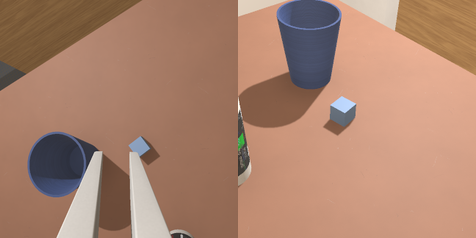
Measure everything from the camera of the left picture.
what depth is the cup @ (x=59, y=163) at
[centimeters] 38.2
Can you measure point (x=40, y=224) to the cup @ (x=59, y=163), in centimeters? 12.6
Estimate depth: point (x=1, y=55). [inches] 31.4
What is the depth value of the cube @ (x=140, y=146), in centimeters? 36.6
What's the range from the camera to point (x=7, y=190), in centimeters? 43.7
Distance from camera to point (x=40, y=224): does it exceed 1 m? nope
